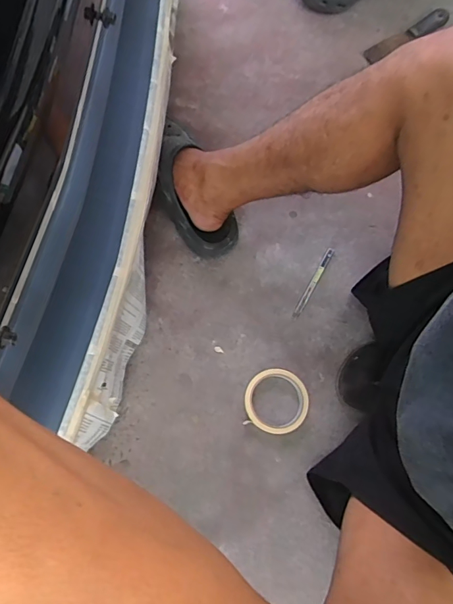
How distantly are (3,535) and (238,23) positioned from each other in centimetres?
96.4

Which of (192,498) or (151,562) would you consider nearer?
(151,562)

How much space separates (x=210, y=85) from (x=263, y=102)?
0.109 m

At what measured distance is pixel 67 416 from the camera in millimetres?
449

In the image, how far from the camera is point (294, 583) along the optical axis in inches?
23.74

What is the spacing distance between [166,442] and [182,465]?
0.041m

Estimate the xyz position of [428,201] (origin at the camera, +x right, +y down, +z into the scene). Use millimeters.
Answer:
(231, -115, 482)

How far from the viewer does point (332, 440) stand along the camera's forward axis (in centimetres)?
65.3

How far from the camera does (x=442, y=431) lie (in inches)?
13.44

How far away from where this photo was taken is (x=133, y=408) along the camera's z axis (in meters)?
0.651

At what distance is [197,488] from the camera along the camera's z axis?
622 millimetres

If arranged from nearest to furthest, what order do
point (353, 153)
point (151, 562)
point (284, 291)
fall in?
point (151, 562) → point (353, 153) → point (284, 291)

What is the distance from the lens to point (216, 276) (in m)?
0.713

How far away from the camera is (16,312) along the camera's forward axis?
285 mm

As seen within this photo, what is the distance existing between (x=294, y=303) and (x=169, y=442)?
29.7 centimetres

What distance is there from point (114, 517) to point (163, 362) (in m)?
0.539

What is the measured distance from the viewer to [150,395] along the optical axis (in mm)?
657

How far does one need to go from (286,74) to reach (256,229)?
342 mm

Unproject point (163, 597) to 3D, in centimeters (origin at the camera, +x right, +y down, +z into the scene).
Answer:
(-2.1, 9.8, 13.9)

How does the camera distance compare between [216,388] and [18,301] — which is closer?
[18,301]

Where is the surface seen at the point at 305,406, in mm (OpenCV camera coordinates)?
(122, 162, 649)

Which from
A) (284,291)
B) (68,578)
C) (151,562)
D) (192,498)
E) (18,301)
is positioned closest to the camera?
(68,578)
